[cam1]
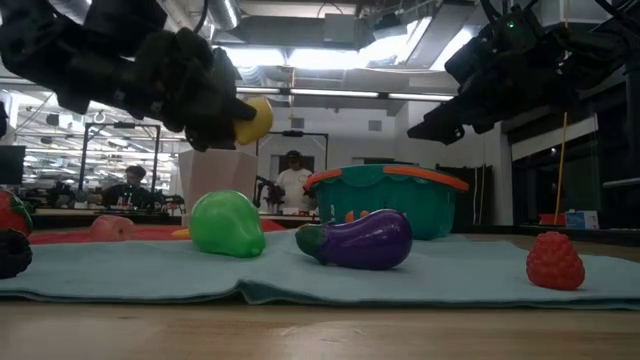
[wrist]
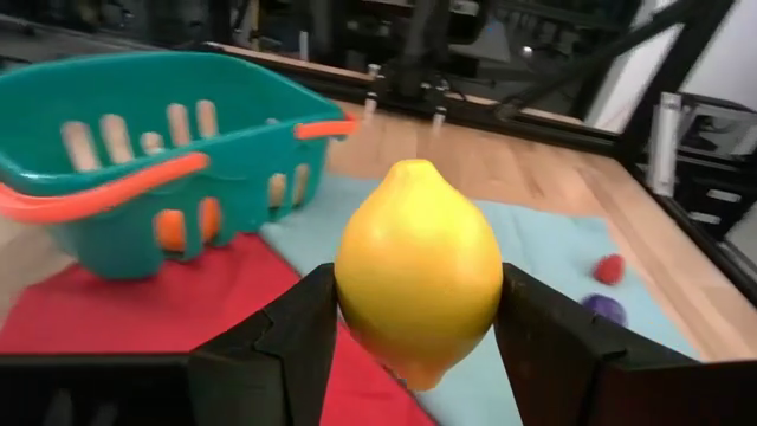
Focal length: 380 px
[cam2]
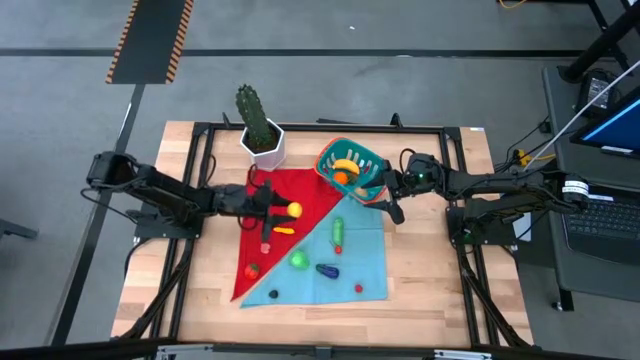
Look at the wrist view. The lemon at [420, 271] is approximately 1.7 inches in width.
